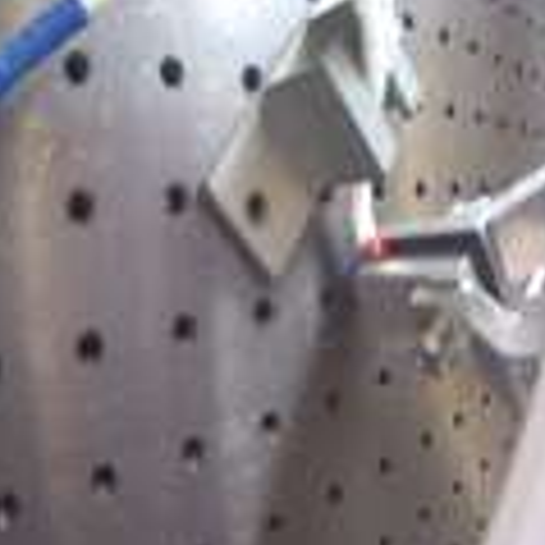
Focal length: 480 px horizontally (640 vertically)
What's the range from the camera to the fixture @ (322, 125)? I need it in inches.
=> Maybe 4.9 inches.
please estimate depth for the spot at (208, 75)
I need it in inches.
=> It's about 4.9 inches away.
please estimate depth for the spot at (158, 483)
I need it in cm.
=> Roughly 11.7 centimetres.
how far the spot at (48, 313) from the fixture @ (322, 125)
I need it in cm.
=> Just about 7.7 centimetres.
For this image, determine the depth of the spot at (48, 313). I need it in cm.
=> Its depth is about 10.1 centimetres.
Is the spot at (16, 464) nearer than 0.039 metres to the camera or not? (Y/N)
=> N
